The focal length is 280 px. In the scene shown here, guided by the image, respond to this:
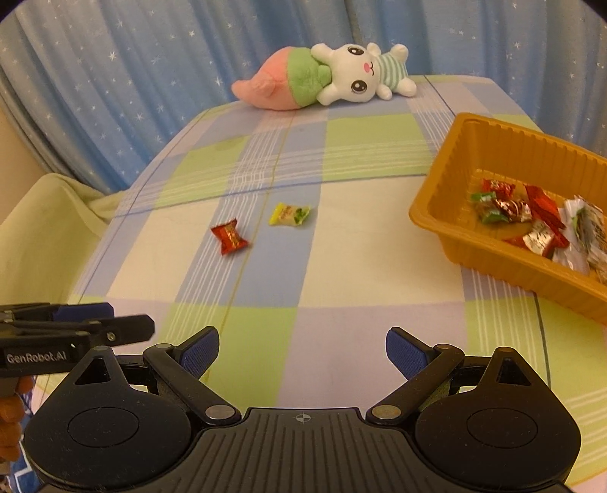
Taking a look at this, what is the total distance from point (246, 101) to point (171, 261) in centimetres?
42.6

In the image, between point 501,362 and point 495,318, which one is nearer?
point 501,362

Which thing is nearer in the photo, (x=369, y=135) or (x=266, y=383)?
(x=266, y=383)

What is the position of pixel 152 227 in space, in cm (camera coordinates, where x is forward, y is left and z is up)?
(40.9, 23.5, 5.6)

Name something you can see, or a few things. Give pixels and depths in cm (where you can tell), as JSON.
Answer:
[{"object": "pale green cloth", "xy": [46, 228]}, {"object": "yellow-green candy", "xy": [289, 214], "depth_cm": 31.6}, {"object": "red candy", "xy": [228, 236], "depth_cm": 31.6}]

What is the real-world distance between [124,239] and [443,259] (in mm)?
469

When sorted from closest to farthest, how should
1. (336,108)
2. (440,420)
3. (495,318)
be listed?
(440,420)
(495,318)
(336,108)

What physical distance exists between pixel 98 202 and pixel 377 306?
135.9 centimetres

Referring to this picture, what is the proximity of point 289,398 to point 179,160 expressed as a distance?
20.42 inches

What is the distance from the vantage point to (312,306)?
0.829ft

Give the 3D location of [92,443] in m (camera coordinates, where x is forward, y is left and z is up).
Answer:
(0.037, 0.042, -0.037)

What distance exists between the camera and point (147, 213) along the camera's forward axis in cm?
44.4

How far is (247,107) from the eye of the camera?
621 mm

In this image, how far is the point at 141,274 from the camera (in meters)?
0.350

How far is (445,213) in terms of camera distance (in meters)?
0.233

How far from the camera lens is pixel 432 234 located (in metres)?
0.261

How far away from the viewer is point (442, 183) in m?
0.219

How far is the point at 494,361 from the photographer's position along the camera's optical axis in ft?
0.231
